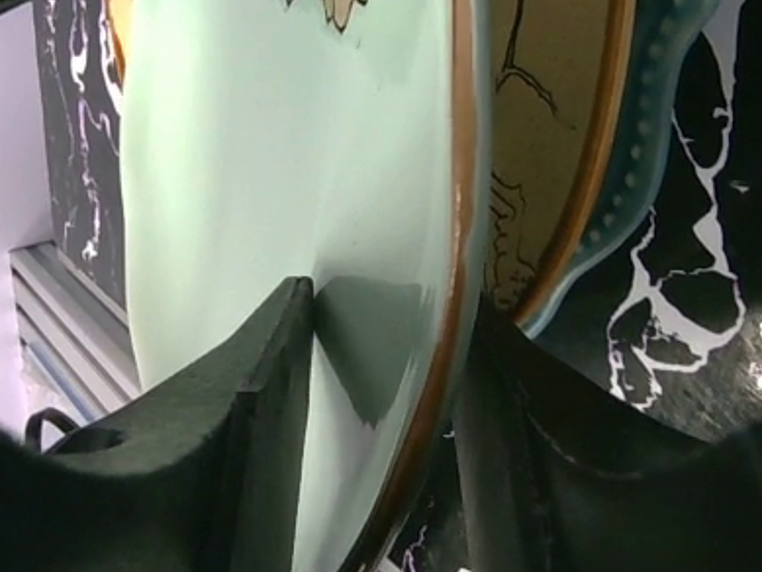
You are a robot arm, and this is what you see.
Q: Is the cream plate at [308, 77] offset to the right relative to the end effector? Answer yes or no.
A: No.
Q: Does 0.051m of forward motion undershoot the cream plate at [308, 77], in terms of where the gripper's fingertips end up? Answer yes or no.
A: No.
